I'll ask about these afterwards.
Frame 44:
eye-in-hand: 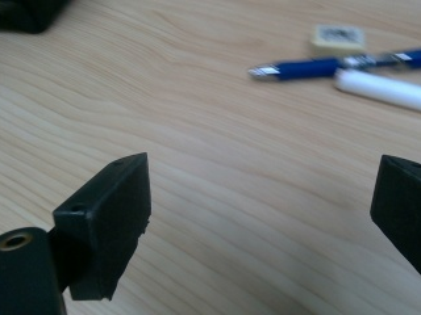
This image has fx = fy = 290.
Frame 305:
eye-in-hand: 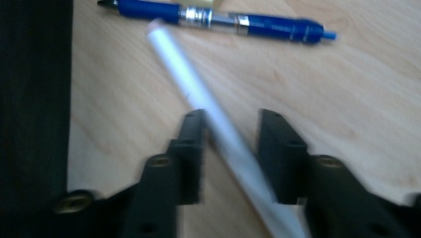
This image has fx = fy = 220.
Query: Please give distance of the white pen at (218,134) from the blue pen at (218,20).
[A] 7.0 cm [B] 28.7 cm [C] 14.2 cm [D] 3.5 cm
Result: A
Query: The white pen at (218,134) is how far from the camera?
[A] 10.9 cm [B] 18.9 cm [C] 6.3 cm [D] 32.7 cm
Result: A
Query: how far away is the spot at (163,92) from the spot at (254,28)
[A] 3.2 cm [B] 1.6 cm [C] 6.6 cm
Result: C
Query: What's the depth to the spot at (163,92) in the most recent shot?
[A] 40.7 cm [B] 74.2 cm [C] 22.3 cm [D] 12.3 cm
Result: D
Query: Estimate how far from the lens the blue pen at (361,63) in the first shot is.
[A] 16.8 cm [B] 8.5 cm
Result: A
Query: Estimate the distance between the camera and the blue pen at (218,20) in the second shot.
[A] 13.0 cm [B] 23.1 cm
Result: A
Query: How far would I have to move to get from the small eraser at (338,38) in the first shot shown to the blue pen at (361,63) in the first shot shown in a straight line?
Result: 2.3 cm
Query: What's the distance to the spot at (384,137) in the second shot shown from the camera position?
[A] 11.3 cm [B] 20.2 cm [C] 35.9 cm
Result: A
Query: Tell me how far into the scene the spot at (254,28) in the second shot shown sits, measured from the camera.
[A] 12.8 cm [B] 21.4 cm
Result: A
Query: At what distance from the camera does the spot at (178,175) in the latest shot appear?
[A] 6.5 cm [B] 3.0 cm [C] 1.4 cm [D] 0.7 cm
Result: A
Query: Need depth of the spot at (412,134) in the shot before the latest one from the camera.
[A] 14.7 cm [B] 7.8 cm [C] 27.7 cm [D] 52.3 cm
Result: A
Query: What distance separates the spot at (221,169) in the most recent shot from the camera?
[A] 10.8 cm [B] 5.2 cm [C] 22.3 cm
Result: A
